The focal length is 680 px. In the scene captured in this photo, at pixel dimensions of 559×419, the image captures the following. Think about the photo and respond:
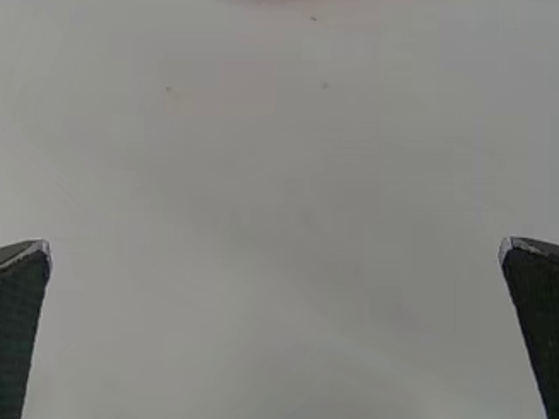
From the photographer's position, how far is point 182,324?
0.459ft

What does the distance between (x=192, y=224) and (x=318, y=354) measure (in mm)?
42

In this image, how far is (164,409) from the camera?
129 mm

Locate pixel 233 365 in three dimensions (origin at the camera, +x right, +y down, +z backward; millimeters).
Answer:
(-9, 31, -136)

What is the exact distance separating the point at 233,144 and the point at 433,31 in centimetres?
8.0

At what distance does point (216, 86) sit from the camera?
0.19m

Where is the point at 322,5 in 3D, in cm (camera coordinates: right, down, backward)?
(1.3, -6.5, -21.6)

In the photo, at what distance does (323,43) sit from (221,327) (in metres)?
0.10

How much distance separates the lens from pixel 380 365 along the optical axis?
0.456ft

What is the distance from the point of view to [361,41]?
0.676 ft

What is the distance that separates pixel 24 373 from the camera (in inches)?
3.55

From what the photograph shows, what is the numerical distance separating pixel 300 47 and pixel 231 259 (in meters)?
0.08

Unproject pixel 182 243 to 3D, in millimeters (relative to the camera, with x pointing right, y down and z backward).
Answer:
(-22, 8, -153)

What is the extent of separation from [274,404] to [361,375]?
1.9cm

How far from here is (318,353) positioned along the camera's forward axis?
140mm

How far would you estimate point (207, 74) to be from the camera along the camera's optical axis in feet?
0.63

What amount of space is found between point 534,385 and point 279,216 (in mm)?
64

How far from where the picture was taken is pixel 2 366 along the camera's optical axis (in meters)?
0.08
